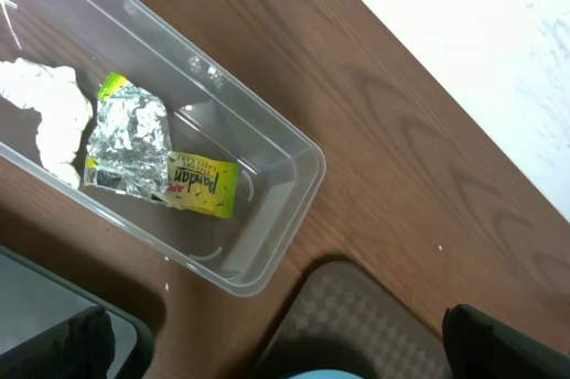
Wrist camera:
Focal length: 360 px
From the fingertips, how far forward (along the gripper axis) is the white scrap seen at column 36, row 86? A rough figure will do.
201 millimetres
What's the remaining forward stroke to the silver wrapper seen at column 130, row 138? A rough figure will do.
211 millimetres
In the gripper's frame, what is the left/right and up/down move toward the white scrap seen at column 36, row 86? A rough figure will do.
left 176 millimetres, then up 32 millimetres
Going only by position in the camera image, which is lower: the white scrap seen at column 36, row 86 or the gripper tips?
the gripper tips
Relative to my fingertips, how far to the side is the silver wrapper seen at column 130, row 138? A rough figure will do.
left 118 millimetres
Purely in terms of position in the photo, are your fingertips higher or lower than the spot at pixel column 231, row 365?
higher
